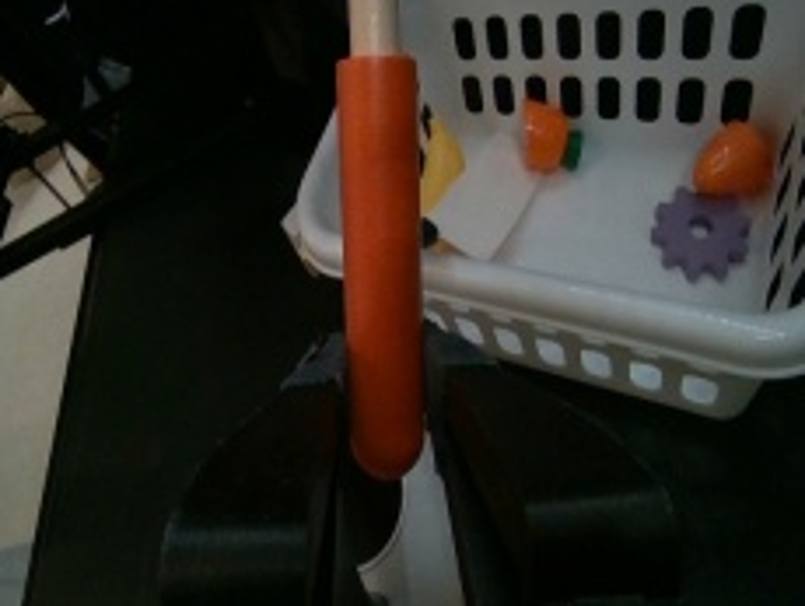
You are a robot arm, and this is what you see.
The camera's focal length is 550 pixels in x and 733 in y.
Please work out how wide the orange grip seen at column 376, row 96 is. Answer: 1.7 cm
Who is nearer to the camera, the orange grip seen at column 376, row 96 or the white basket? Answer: the orange grip
